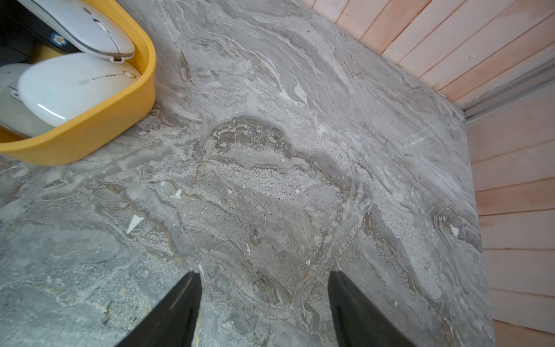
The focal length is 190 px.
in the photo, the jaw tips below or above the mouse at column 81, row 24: Below
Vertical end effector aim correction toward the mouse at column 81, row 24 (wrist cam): Up
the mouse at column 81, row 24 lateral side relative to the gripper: Left
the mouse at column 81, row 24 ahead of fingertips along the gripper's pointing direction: 15.3 centimetres
